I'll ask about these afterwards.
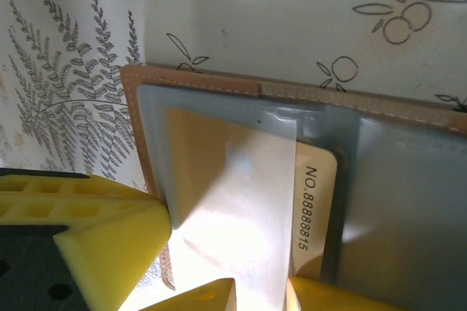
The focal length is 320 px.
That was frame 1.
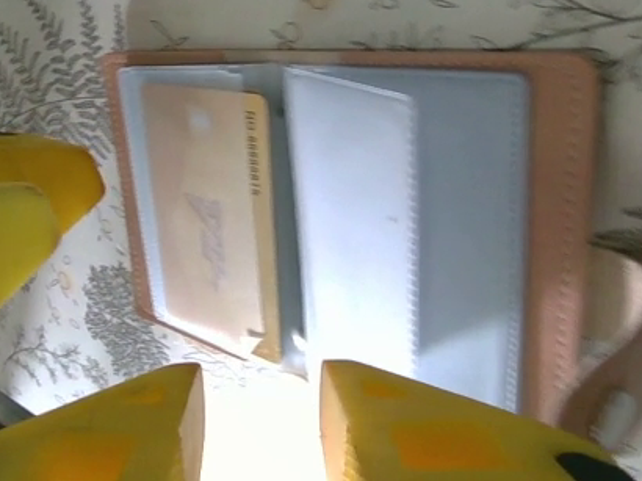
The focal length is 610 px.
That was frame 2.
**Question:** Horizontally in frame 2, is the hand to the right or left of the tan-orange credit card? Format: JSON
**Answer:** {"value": "right"}

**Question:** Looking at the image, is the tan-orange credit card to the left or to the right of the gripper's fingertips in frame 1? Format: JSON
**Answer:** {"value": "right"}

